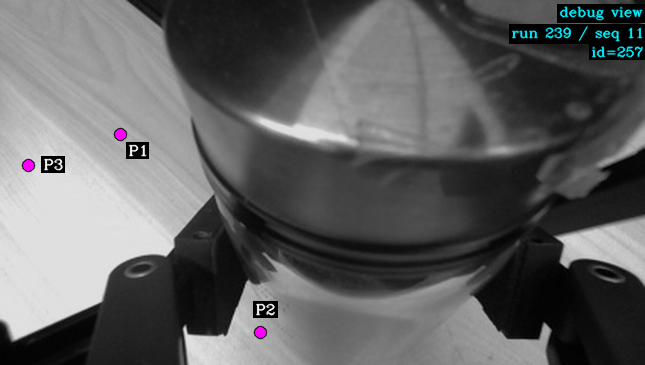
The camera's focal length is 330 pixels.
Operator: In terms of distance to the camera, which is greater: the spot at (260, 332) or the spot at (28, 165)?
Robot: The spot at (28, 165) sits farther back.
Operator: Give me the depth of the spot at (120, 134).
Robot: Close to 20.9 centimetres.
